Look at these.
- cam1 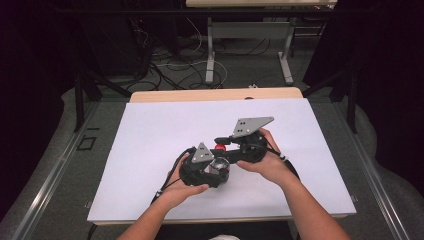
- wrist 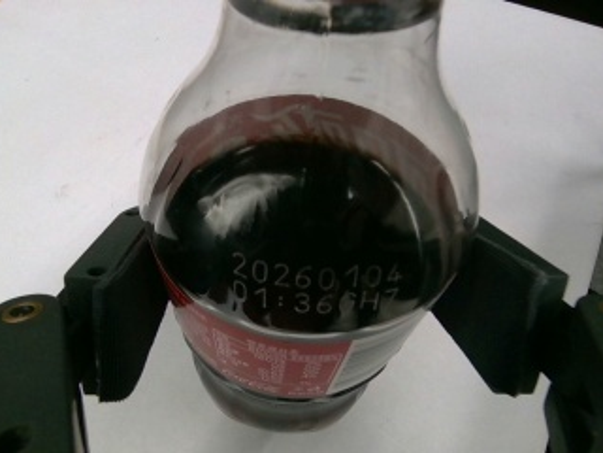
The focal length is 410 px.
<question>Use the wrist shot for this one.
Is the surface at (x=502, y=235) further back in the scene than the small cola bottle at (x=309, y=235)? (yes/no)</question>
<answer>yes</answer>
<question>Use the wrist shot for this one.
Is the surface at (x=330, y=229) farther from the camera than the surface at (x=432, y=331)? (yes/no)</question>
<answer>no</answer>
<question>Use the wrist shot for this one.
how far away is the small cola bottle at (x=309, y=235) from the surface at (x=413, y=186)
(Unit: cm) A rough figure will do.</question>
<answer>approx. 2 cm</answer>
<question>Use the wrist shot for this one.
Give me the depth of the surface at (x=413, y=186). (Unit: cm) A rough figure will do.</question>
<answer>approx. 7 cm</answer>
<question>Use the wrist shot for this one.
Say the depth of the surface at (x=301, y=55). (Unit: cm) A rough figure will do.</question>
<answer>approx. 6 cm</answer>
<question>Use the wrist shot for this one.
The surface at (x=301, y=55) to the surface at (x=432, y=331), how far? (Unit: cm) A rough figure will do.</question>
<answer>approx. 18 cm</answer>
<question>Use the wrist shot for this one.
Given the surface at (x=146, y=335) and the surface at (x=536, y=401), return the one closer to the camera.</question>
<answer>the surface at (x=146, y=335)</answer>
